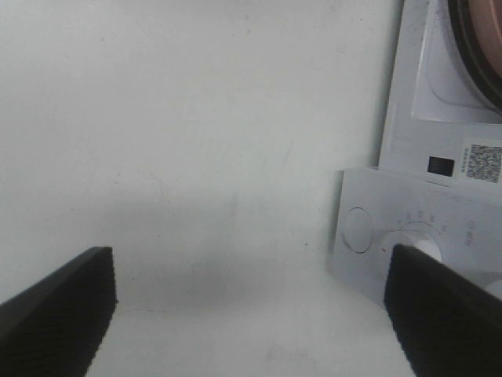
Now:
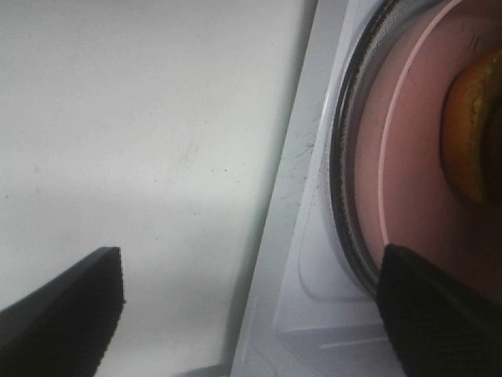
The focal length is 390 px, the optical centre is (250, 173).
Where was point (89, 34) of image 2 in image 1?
out of view
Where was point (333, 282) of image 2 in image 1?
[456, 91]
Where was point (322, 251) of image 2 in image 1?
[445, 65]
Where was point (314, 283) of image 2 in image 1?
[440, 89]
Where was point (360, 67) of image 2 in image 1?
out of view
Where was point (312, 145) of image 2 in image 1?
out of view
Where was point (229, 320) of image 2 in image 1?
[372, 143]
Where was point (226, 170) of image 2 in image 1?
[360, 24]
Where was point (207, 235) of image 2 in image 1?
[351, 75]
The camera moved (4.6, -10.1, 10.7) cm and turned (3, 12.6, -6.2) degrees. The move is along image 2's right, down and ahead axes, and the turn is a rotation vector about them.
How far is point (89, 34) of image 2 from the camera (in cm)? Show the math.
Match in image 1: out of view, so can't triangulate
Depth ~ 20.0 cm
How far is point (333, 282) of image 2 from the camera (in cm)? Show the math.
Match in image 1: (456, 91)
Lens distortion: small
Without the rotation = (456, 91) rotated by (-3, -12.6, 6.2) degrees = (361, 134)
Shift in y = 134 - 282 = -148 px
Pixels from centre = 134 - 173 = -39 px
Depth = (focal length * move down - pixels from centre * move ahead) / shift = (390 * (-10.1) - (-39) * 10.7) / (-148) = (-3939 - (-417.3)) / (-148) = -3521.7 / (-148) = 23.8 cm
